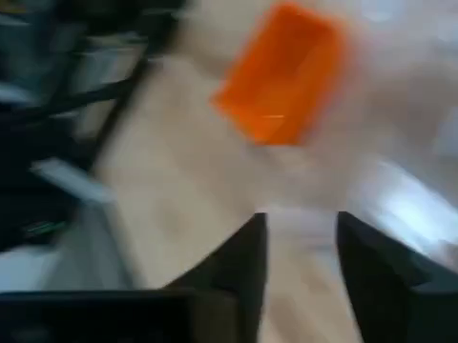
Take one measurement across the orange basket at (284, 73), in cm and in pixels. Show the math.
True span: about 13.7 cm
Opposite edges: (245, 46), (330, 103)
Span in the image = sqrt((330 - 245)^2 + (103 - 46)^2) = 102 px
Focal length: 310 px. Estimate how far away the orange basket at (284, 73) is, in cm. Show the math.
Depth = focal length * true span / span in the image = 310 * 13.7 / 102 = 41.6 cm
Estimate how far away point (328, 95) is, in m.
0.381
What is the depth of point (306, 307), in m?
0.341
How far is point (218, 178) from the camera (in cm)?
46.4
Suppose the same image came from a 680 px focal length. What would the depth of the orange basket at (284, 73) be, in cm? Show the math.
Depth = focal length * true span / span in the image = 680 * 13.7 / 102 = 91.3 cm
